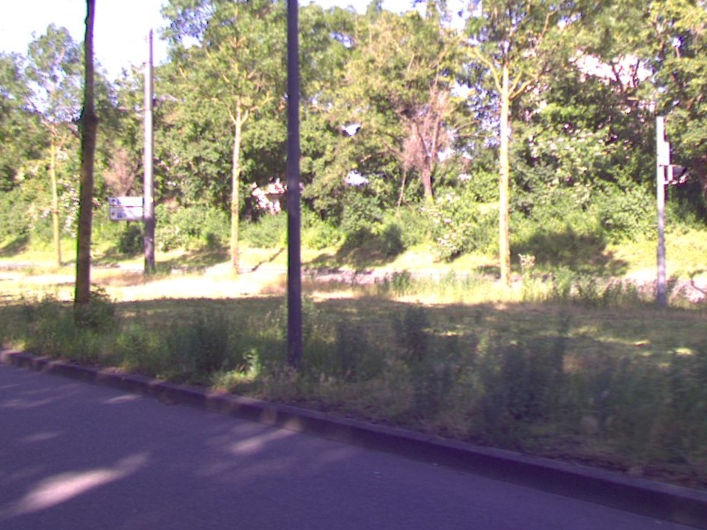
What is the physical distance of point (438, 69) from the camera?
3310 cm

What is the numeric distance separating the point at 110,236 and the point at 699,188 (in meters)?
37.5

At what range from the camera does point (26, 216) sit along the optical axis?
201 ft

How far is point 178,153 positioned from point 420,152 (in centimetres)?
1247

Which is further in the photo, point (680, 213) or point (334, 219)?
point (334, 219)

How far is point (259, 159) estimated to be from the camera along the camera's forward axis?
3961 cm

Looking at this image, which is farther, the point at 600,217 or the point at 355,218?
the point at 355,218

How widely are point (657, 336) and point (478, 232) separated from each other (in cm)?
2044

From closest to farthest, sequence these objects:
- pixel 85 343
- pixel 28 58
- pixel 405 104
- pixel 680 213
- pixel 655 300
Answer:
pixel 85 343 < pixel 655 300 < pixel 680 213 < pixel 28 58 < pixel 405 104

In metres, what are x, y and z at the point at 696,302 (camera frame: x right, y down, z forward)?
(6.41, 0.69, 14.50)

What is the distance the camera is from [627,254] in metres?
26.1

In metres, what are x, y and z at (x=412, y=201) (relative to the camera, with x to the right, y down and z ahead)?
(2.73, -2.79, 36.12)

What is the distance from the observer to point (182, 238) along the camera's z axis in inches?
1803

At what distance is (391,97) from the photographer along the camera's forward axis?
39.0 m

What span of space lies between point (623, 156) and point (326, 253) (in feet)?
47.0

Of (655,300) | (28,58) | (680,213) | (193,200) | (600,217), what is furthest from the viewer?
(193,200)

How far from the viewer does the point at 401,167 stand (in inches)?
1566

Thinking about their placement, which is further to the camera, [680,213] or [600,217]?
[600,217]

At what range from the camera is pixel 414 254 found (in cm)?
3301

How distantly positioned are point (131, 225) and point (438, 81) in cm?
2484

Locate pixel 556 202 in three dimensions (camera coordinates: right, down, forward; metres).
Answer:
(7.65, -2.28, 29.49)

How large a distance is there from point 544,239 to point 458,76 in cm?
875

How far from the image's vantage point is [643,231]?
26.5m
